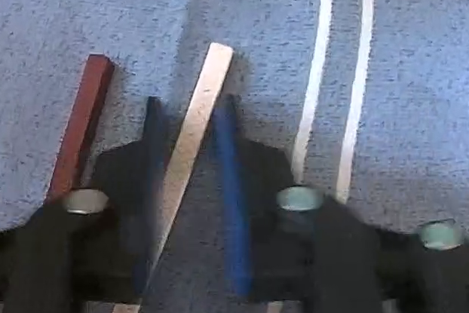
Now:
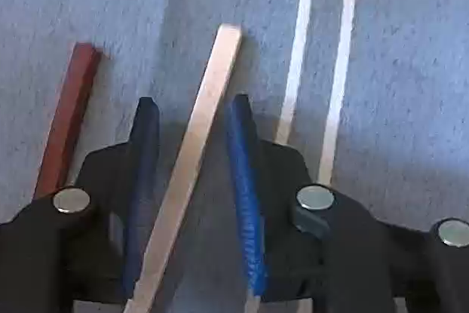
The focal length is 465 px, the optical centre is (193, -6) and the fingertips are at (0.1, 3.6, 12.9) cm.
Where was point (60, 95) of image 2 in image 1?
[72, 108]
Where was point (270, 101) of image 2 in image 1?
[287, 120]
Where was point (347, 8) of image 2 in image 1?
[366, 30]
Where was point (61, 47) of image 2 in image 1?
[72, 58]
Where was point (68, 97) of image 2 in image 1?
[81, 110]
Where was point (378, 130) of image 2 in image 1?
[393, 151]
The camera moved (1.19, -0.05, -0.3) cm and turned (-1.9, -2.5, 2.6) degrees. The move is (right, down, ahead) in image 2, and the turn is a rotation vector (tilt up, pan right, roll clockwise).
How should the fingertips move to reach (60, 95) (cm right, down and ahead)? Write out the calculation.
In image 1: (72, 108)
Lens distortion: small
With the camera's turn undone = (72, 108) rotated by (1.9, 2.5, -2.6) degrees = (99, 96)
Parallax in x = 99 - 60 = 39 px
Pixels from centre = 99 - 193 = -94 px
Depth = (focal length · move right - pixels from centre · move ahead) / parallax = (465 · 1.19 - (-94) · (-0.3)) / 39 = (553.35 - 28.2) / 39 = 525.15 / 39 = 13.5 cm
Right of the camera ≈ -4.0 cm
Down from the camera ≈ 3.1 cm
From the fingertips = (right, down, depth) - fingertips = (-4.0, 3.1, 13.5) - (0.1, 3.6, 12.9) = (-4.1, -0.5, 0.6) cm
Between the fingers? maybe
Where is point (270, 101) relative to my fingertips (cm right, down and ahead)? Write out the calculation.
In image 1: (287, 120)
Lens distortion: small
With the camera's turn undone = (287, 120) rotated by (1.9, 2.5, -2.6) degrees = (313, 100)
Parallax in x = 313 - 270 = 43 px
Pixels from centre = 313 - 193 = 120 px
Depth = (focal length · move right - pixels from centre · move ahead) / parallax = (465 · 1.19 - 120 · (-0.3)) / 43 = (553.35 - (-36)) / 43 = 589.35 / 43 = 13.7 cm
Right of the camera = (x - centre x) · depth / focal length = (270 - 193) · 13.7 / 465 = 2.3 cm
Down from the camera = (y - centre y) · depth / focal length = (101 - (-6)) · 13.7 / 465 = 3.2 cm
From the fingertips = (right, down, depth) - fingertips = (2.3, 3.2, 13.7) - (0.1, 3.6, 12.9) = (2.2, -0.4, 0.8) cm
Between the fingers? maybe
